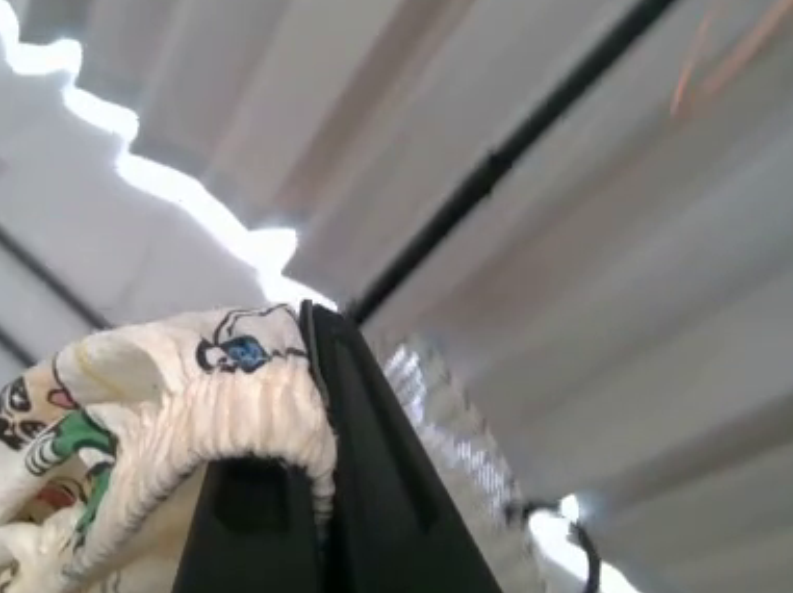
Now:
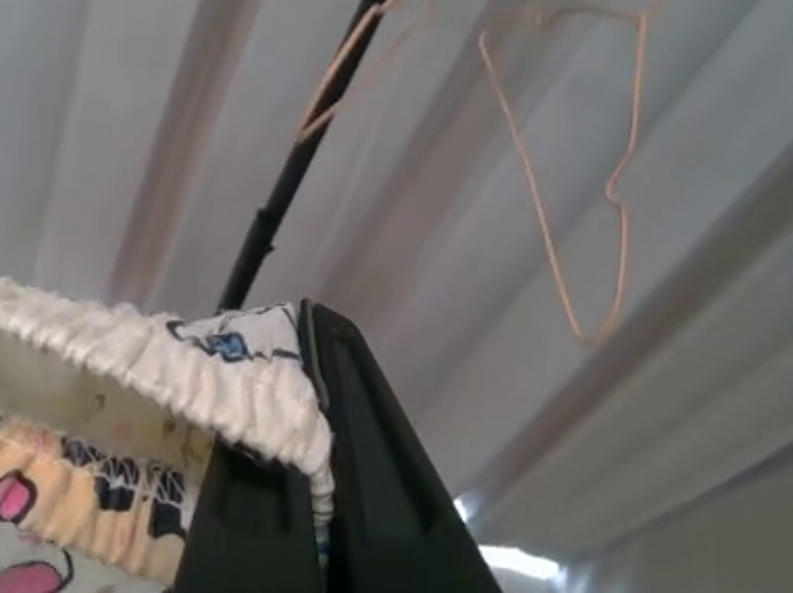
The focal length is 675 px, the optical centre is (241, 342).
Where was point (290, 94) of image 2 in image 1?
[545, 26]
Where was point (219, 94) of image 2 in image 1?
[461, 10]
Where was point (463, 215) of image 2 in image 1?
[703, 212]
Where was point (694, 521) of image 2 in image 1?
out of view
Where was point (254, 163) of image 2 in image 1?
[477, 97]
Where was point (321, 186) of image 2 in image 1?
[546, 140]
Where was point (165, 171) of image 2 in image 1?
[373, 85]
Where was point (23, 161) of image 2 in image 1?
[227, 41]
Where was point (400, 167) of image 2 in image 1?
[647, 140]
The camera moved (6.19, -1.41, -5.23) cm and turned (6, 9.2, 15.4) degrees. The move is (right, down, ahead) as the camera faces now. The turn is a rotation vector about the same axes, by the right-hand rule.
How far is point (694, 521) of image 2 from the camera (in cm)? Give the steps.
Match in image 1: out of view, so can't triangulate
Estimated depth ≈ 127.1 cm
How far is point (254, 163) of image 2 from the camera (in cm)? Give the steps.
Match in image 1: (477, 97)
Lens distortion: small
Without the rotation = (477, 97) rotated by (-6, -9.2, -15.4) degrees = (298, 145)
Disparity in x = 298 - 254 = 44 px
Pixels from centre = 298 - 241 = 57 px
Depth = (focal length · move right - pixels from centre · move ahead) / disparity = (675 · 6.19 - 57 · (-5.23)) / 44 = (4178.25 - (-298.11)) / 44 = 4476.36 / 44 = 101.7 cm
